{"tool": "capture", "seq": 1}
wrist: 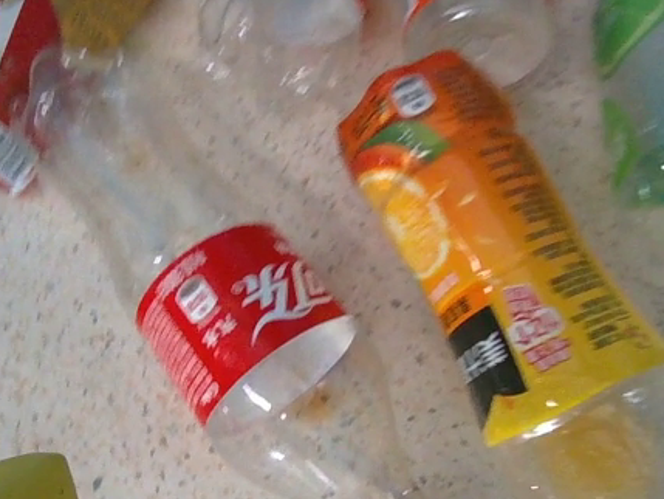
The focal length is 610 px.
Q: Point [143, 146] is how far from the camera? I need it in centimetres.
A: It's 24 cm away.
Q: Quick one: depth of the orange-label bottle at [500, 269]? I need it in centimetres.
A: 18 cm, roughly.
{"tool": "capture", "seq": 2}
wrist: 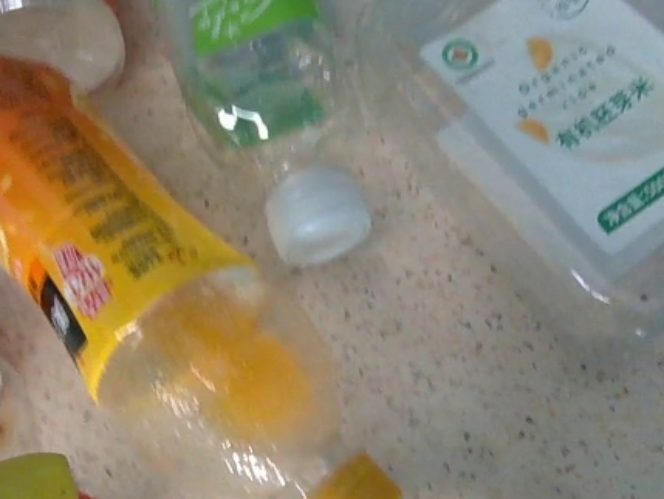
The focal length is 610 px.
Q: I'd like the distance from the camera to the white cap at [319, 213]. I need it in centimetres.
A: That's 19 cm.
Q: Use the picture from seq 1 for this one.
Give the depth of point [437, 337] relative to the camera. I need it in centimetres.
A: It's 23 cm away.
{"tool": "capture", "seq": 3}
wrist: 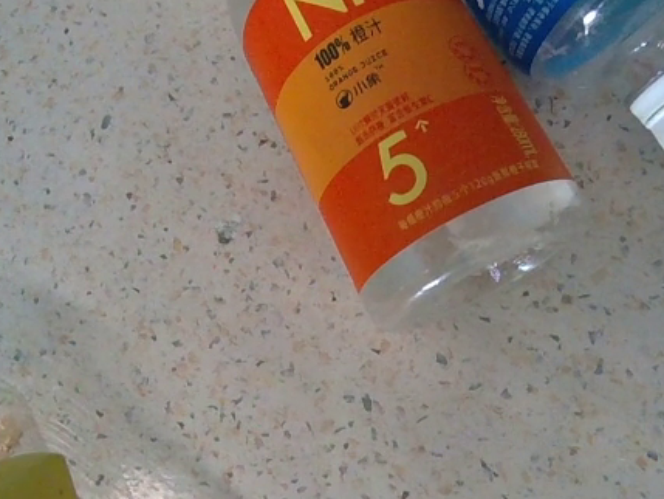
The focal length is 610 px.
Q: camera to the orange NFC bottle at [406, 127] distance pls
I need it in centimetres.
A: 13 cm.
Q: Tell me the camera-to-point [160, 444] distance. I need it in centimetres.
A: Maybe 20 cm.
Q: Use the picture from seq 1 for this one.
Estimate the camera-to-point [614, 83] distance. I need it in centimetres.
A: That's 21 cm.
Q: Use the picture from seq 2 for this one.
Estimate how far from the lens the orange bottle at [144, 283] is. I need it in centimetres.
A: Roughly 17 cm.
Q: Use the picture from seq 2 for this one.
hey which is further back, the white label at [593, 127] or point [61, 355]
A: That would be point [61, 355].
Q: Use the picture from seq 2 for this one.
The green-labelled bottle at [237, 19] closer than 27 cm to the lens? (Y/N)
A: Y.
